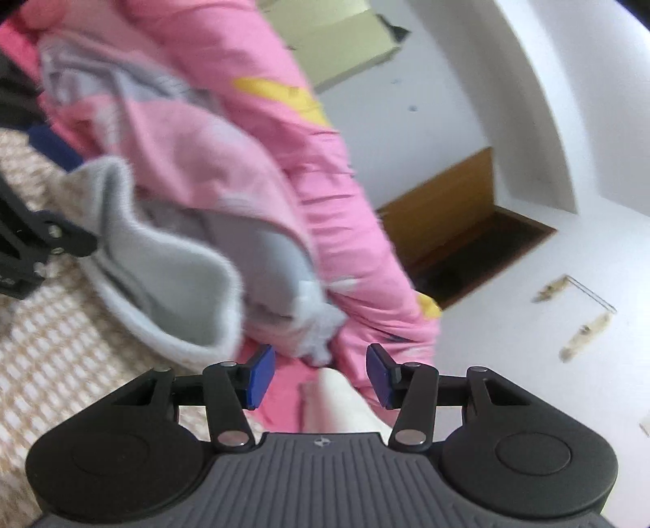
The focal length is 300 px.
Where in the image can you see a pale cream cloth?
(345, 410)

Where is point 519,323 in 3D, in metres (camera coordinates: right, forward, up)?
(1.093, 1.419, -0.249)

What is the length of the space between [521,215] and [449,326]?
49.50 inches

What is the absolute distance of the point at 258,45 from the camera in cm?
28.1

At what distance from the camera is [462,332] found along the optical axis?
1.659 meters

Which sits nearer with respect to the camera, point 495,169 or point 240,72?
point 240,72

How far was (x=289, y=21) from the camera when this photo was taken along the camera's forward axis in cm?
143.3

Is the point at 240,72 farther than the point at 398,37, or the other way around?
the point at 398,37

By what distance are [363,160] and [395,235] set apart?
25.73 inches

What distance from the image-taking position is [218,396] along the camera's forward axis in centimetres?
7.4

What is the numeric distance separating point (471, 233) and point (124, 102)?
2729 millimetres

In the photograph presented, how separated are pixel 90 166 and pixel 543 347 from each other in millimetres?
1687

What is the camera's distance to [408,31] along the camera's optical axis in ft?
4.982

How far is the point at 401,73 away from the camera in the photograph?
1.991 metres

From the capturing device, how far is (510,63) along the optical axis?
5.146 ft

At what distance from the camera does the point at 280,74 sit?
31.3 centimetres

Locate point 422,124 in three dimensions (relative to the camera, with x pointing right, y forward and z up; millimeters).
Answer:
(821, 2175, 1258)

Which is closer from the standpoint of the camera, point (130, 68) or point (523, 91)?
point (130, 68)
